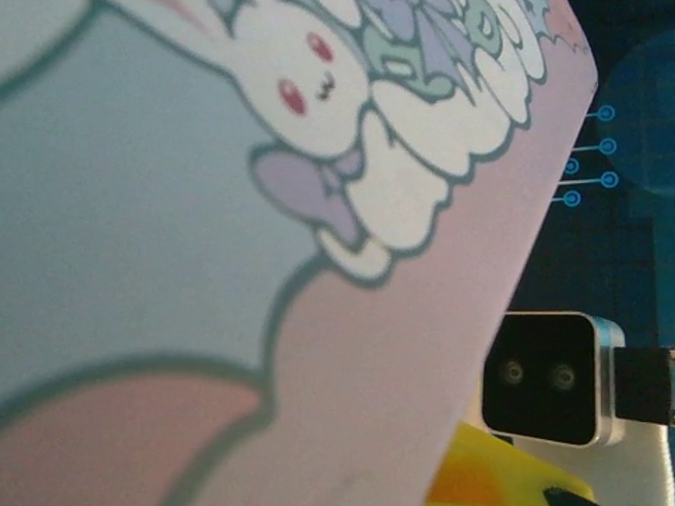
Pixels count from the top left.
Q1. depth from camera for point <561, 348>
Options: 367 mm | 179 mm | 88 mm
A1. 179 mm

Q2. Can you measure point <660, 23> to point <561, 295>?
Options: 212 mm | 313 mm
A2. 313 mm

Q3. Not the pixel distance, the real one: how far is point <596, 243> from point <561, 348>?
Options: 474 mm | 304 mm
A3. 474 mm

Q4. How distant is point <531, 445> from point <523, 320>?
Options: 4 mm | 19 mm | 9 mm | 41 mm
A4. 41 mm

